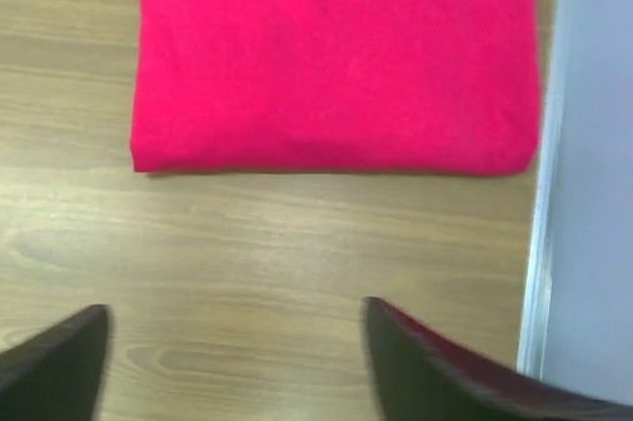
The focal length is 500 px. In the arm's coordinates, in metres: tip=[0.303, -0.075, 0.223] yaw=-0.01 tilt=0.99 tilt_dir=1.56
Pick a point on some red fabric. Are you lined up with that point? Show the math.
Red fabric: pixel (293, 55)
Spot straight below the gripper: (249, 306)
Error right in the picture ≈ 0.032 m
Error up in the picture ≈ 0.166 m
Picture right, in the arm's axes = (cos(yaw), sin(yaw)) = (cos(-0.01), sin(-0.01)) = (1.000, -0.010)
Picture up, in the arm's axes = (-sin(yaw), cos(yaw)) = (0.010, 1.000)
Move = error right * picture right + error up * picture up = 0.032 * (1.000, -0.010) + 0.166 * (0.010, 1.000) = (0.034, 0.166) m
Target = tip + move = (0.303, -0.075) + (0.034, 0.166) = (0.337, 0.091) m
Distance to move = sqrt(0.034^2 + 0.166^2) = 0.169 m
Lined up (within 0.02 m)? 0.169 >= 0.02, so no
